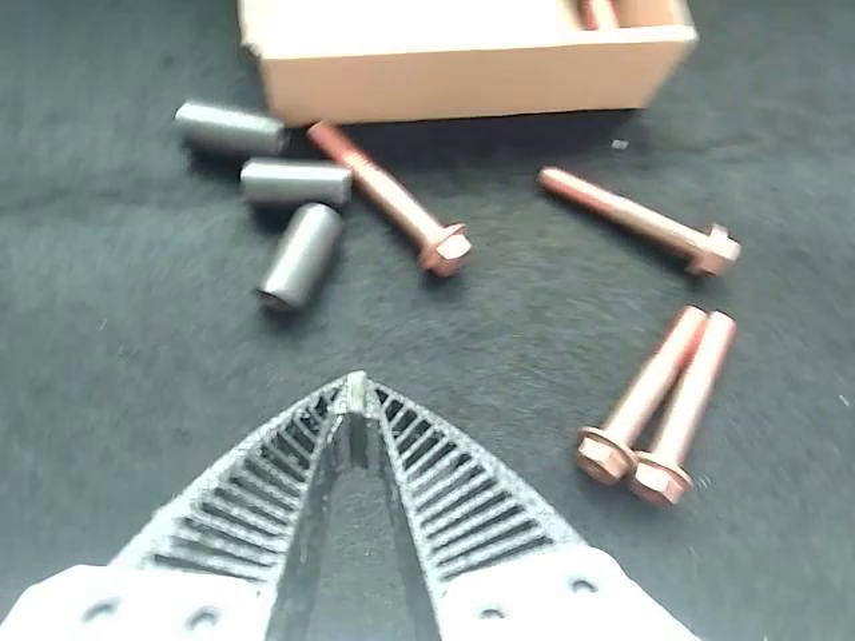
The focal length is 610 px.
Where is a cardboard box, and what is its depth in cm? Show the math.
Position in the image: (342, 60)
Edge pixels: (259, 62), (679, 62)
Span in pixels = 679 − 259 = 420 px
Real span ≈ 14.9 cm
Depth = focal length × real span ÷ span in pixels = 610 × 14.9 ÷ 420 = 21.6 cm
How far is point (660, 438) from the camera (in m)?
0.195
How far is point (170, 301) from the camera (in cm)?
20.1
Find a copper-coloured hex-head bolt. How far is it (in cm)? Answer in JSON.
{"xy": [604, 454], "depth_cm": 18.8}
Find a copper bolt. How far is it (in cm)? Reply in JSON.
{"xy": [444, 246], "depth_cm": 20.5}
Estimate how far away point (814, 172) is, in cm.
25.0
